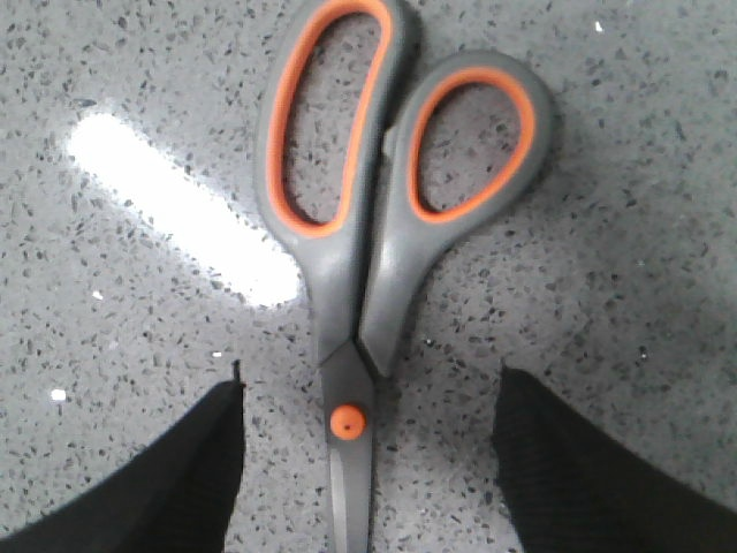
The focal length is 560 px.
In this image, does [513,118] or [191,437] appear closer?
[191,437]

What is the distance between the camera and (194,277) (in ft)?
0.556

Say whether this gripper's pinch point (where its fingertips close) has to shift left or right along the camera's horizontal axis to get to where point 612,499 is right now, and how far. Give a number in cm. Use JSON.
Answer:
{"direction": "right", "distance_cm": 2.9}

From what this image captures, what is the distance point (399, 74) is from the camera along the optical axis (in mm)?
149

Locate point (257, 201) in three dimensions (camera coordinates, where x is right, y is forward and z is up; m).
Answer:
(-0.032, 0.158, 0.018)

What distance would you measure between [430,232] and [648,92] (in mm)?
74

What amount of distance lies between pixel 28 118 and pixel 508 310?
0.151m

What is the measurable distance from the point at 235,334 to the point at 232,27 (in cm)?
8.9

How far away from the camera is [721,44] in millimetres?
158

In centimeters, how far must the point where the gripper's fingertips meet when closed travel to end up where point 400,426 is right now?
5.8

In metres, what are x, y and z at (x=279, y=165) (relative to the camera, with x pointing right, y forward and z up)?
(-0.026, 0.159, 0.028)

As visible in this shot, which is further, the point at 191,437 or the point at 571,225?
the point at 571,225

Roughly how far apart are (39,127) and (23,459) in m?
0.102

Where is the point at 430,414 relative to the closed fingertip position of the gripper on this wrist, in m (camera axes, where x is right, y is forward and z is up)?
(0.017, 0.054, -0.014)

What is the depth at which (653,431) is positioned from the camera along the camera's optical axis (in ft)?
0.558

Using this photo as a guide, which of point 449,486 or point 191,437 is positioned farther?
point 449,486

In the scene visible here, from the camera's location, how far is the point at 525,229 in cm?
16.5

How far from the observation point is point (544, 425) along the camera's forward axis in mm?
90

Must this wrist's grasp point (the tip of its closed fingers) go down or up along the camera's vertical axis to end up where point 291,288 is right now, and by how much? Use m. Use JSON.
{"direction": "up", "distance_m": 0.025}

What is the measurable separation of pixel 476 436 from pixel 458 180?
0.077m

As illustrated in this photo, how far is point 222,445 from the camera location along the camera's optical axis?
9.7 cm

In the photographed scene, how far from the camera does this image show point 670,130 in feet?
0.528

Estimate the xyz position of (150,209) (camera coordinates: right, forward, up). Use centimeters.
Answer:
(-6.6, 16.8, 1.6)

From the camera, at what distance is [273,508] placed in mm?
177

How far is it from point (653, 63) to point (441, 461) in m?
0.130
